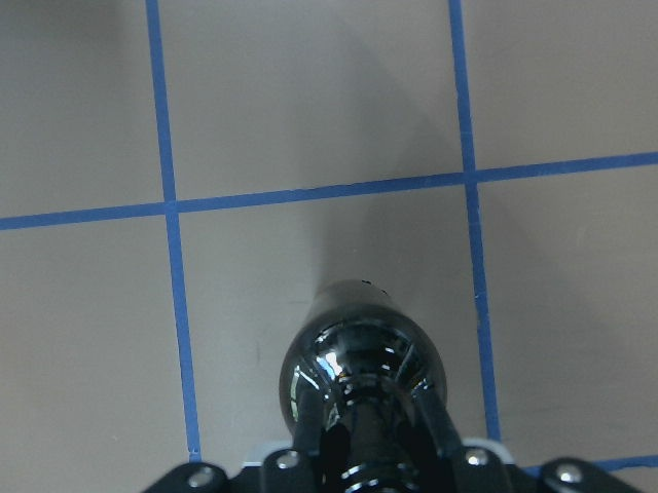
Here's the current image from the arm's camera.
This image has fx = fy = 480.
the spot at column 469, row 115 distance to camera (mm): 379
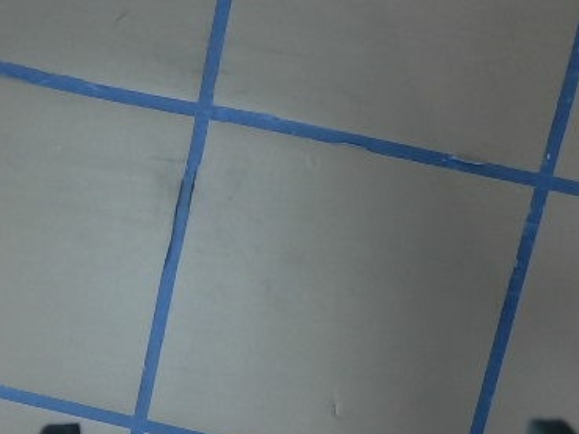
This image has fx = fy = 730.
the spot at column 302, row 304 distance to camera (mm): 529
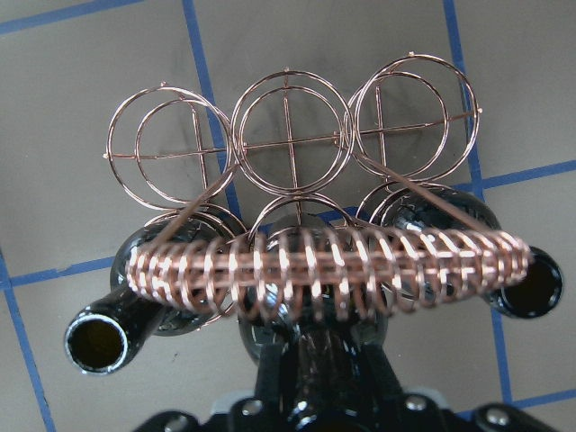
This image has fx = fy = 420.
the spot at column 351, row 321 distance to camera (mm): 168
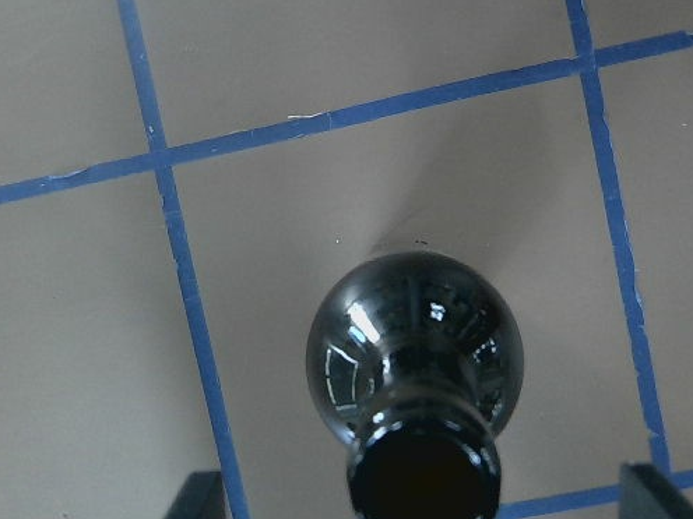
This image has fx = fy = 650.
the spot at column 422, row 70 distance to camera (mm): 351
